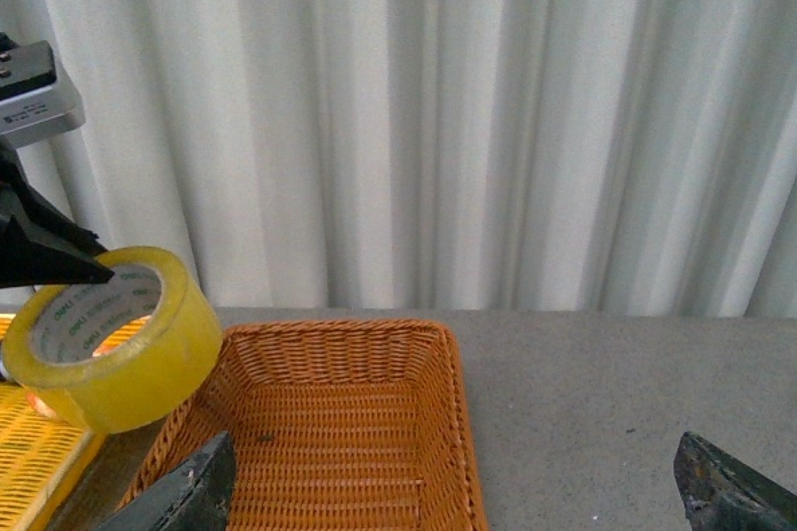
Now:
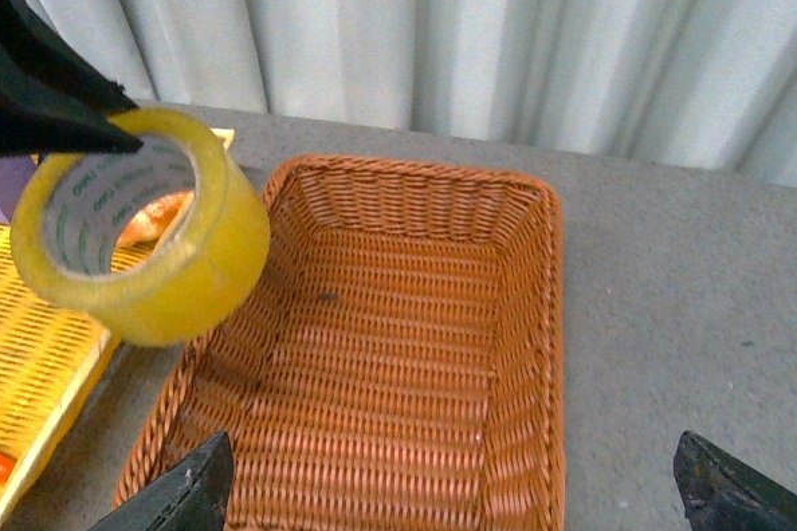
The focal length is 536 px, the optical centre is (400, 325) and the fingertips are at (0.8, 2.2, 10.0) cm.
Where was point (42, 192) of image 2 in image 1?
[29, 318]
